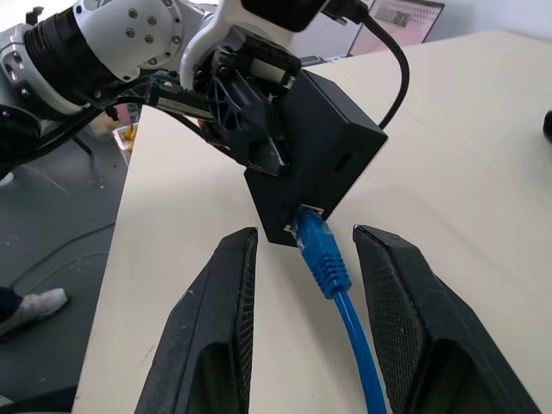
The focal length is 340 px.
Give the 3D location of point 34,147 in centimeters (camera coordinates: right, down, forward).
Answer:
(-16.8, -4.3, 24.0)

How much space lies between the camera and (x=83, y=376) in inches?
8.68

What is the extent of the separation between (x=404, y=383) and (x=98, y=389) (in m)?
0.215

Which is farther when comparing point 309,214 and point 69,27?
point 69,27

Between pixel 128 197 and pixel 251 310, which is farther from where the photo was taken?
pixel 128 197

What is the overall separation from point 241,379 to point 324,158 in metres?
0.071

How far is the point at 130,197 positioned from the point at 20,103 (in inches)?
6.28

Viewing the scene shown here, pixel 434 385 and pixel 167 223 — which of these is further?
pixel 167 223

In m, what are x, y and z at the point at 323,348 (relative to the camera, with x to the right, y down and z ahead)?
(0.032, 0.089, 0.214)

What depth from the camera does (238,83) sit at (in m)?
0.149

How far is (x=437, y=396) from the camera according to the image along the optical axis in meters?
0.062

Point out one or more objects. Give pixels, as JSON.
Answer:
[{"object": "still-plugged blue Ethernet cable", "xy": [326, 259]}]

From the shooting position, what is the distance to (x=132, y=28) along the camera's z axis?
0.205m

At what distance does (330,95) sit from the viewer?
0.119 meters

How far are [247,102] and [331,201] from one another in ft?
0.173

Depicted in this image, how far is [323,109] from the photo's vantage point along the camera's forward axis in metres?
0.115

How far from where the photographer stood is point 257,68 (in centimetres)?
16.7

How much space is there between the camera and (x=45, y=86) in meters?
0.217
